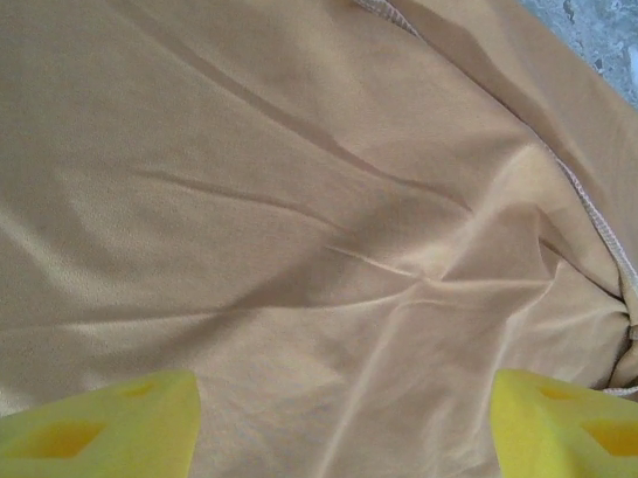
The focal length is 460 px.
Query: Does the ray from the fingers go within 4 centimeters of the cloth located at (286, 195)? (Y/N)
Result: Y
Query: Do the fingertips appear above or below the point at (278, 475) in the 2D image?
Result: In the 2D image, the fingertips are above the point at (278, 475).
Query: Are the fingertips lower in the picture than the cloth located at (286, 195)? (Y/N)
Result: Y.
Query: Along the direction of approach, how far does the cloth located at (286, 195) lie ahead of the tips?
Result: Something like 9 centimeters.
